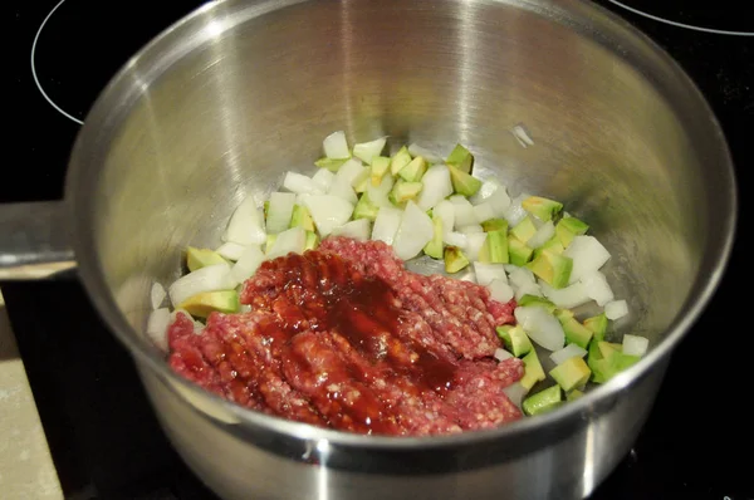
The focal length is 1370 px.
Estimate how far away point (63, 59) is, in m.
0.521
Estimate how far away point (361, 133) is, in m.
0.517
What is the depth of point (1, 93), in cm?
51.6
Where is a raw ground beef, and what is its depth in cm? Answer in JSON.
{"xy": [357, 346], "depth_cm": 44.3}
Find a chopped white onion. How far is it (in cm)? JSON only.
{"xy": [201, 283], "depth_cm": 47.5}
